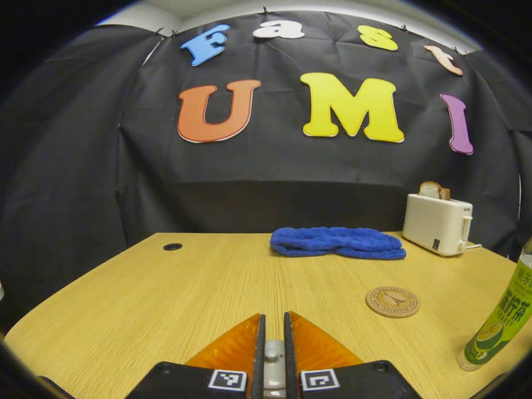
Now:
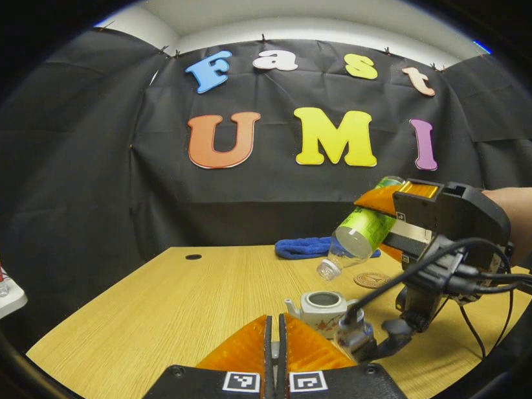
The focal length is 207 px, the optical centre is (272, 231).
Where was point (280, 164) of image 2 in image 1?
[283, 135]
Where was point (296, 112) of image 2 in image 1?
[303, 77]
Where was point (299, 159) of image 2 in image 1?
[308, 129]
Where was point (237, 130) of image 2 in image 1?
[233, 99]
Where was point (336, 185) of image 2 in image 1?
[353, 163]
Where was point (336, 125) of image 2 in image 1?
[352, 92]
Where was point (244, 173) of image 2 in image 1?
[240, 147]
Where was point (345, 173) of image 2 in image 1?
[364, 149]
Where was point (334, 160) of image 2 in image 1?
[352, 132]
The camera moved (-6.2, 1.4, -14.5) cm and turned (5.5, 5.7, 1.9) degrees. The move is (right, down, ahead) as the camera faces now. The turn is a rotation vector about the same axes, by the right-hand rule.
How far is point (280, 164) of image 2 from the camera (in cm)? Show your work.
Same point in image 1: (283, 135)
Lens distortion: too large to triangulate
Depth by eye ≈ 73.3 cm
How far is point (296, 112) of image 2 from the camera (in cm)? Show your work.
Same point in image 1: (303, 77)
Lens distortion: too large to triangulate
Depth by eye ≈ 70.9 cm
